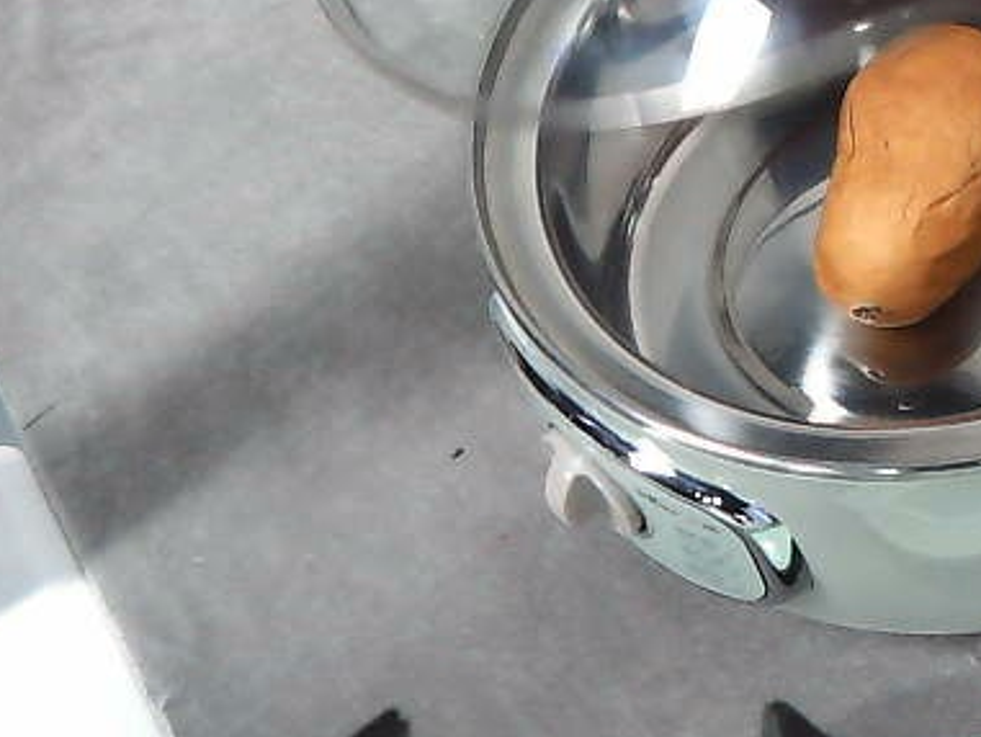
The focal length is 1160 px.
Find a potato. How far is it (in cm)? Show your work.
Location: (915, 212)
Edges: (895, 326), (953, 25)
Apparent size = √((953 - 895)² + (326 - 25)²) = 307 px
Physical size ≈ 8.8 cm
Distance = focal length × physical size / apparent size = 1160 × 8.8 / 307 = 33.3 cm
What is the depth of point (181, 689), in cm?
45.0
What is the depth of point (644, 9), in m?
0.377
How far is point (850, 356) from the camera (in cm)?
39.0
